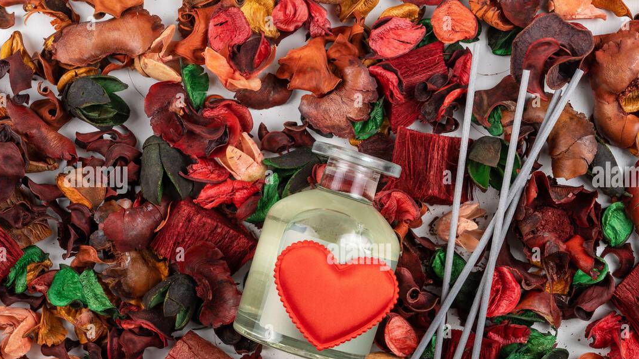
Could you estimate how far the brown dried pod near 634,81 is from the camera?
approx. 37.1 cm
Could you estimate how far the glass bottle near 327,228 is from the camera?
approx. 35.1 cm
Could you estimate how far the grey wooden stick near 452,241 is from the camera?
approx. 36.9 cm
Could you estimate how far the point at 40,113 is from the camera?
approx. 37.7 cm
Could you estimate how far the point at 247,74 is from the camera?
approx. 36.9 cm
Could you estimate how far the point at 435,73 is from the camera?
approx. 37.2 cm
